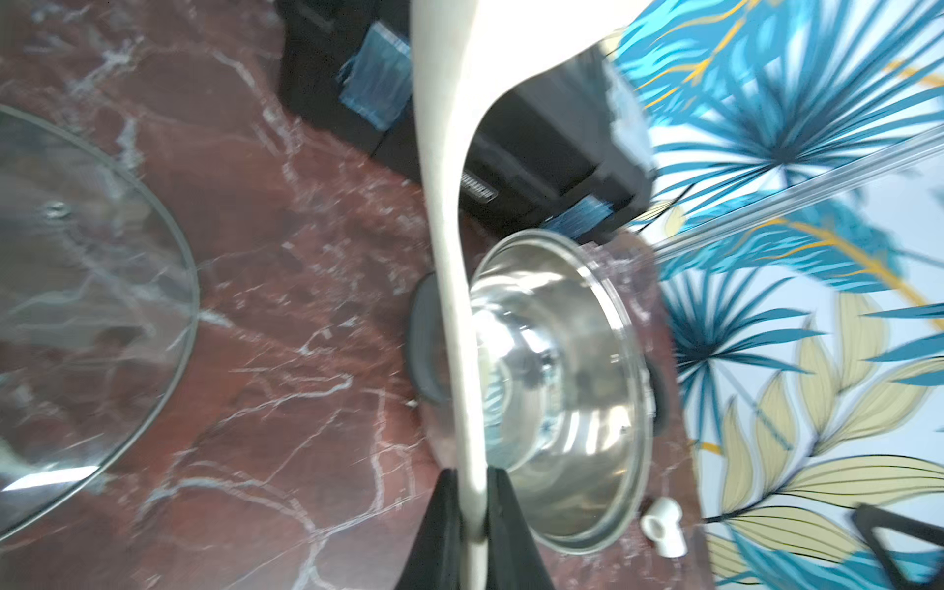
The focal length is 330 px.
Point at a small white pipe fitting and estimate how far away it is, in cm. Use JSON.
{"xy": [660, 521], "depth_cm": 48.0}
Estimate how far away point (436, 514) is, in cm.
7.4
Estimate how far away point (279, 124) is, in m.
0.316
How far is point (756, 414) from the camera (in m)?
0.650
